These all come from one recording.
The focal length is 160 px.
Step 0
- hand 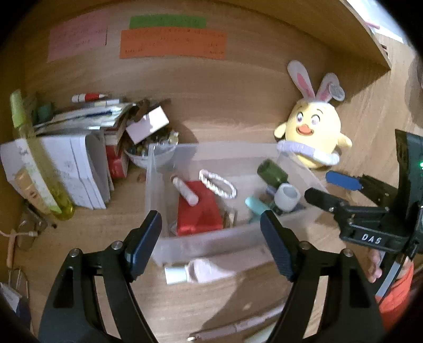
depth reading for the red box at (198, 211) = 21.0 cm.
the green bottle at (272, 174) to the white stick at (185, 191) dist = 16.4 cm.
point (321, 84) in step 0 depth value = 32.2 cm.
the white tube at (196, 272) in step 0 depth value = 16.6 cm.
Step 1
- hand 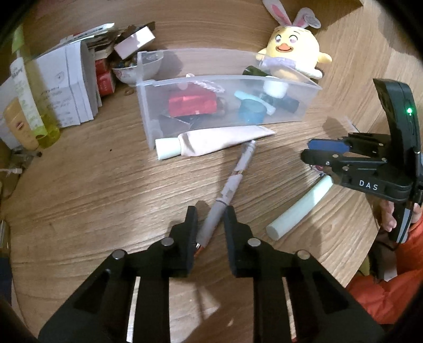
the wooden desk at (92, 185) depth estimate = 13.6 cm.
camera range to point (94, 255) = 9.6 cm.
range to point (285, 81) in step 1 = 16.1 cm.
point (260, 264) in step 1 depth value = 6.2 cm.
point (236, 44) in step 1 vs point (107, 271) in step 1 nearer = Point (107, 271) in step 1.
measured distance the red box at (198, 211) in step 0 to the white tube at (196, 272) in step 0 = 8.0 cm.
